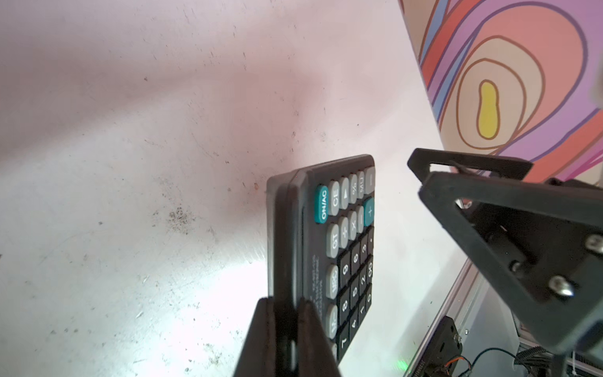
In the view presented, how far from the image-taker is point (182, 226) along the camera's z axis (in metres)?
0.205

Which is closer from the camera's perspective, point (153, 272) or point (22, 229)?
point (22, 229)

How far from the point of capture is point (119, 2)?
0.559ft

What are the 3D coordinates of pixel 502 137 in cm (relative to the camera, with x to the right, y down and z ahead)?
(32.5, -7.9, 44.5)

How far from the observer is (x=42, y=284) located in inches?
6.18

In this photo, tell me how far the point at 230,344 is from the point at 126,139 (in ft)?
0.583

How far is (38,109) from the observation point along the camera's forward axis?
0.489ft

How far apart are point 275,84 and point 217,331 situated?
8.39 inches

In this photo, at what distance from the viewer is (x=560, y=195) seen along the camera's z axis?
12.4 centimetres

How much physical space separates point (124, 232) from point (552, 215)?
0.244 metres

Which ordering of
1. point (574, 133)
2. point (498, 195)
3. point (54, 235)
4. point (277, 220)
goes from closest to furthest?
point (277, 220), point (498, 195), point (54, 235), point (574, 133)

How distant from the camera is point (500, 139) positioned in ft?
1.471

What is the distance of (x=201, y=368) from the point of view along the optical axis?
219mm

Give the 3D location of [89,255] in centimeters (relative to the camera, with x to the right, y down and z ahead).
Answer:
(-14.1, 4.1, 17.0)

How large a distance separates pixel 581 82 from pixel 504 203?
35.5cm

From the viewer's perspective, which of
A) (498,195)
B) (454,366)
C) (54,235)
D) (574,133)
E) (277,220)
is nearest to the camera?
(277,220)

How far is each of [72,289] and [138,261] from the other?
3.8 cm

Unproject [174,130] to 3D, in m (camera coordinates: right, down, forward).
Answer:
(-0.099, -0.043, 0.197)

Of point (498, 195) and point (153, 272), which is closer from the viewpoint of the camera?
point (498, 195)

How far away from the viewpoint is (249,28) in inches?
9.09

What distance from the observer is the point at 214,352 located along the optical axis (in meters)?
0.224

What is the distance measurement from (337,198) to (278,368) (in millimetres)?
61

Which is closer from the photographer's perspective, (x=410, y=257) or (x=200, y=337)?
(x=200, y=337)
